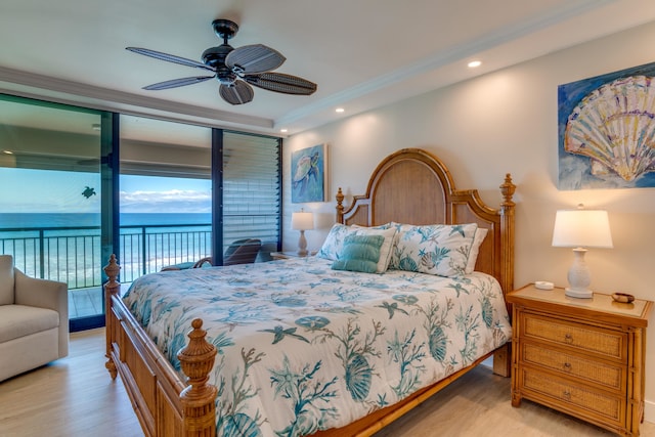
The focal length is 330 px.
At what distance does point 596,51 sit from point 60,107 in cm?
490

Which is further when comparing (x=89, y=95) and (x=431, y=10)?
(x=89, y=95)

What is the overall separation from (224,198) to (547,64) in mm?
3892

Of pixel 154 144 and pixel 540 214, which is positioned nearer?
pixel 540 214

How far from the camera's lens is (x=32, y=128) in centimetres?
348

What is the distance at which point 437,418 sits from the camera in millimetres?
2104

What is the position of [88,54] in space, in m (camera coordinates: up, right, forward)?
(1.34, -1.95, 2.71)

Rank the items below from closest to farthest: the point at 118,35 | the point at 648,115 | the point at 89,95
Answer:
the point at 648,115 < the point at 118,35 < the point at 89,95

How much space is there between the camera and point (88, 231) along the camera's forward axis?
3.81m

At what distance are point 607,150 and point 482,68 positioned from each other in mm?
1123

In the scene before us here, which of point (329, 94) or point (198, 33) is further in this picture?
point (329, 94)

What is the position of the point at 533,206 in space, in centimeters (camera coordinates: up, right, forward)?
(9, 159, 256)

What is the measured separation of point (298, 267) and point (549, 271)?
1991 millimetres

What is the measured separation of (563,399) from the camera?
2.03 meters

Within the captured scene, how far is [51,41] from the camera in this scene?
8.20 ft

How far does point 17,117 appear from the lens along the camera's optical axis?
11.2 ft

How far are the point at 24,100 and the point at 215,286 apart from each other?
10.2 ft

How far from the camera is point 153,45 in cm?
258

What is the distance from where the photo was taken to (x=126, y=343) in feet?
7.05

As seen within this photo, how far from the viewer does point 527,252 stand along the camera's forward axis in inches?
102

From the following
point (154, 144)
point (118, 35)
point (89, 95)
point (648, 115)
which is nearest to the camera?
point (648, 115)

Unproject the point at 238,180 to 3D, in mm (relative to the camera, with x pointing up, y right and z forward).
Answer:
(552, -1290, 4836)

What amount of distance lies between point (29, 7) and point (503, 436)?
3904 mm
